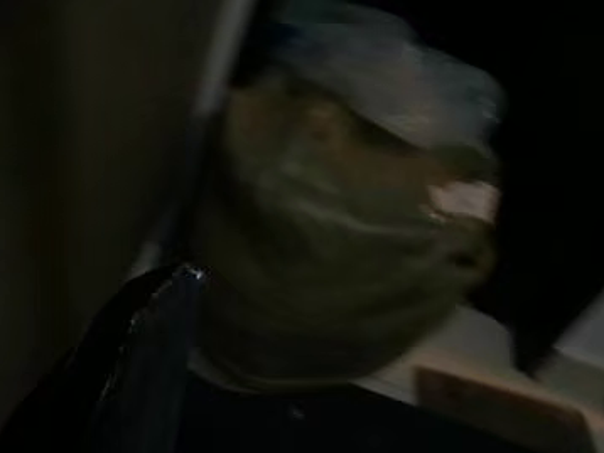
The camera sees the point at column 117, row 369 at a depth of 8 centimeters.
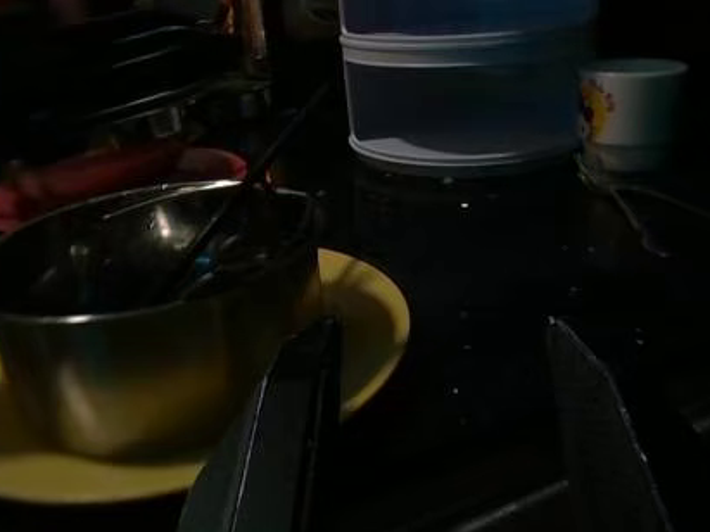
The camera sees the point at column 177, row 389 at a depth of 26 centimeters.
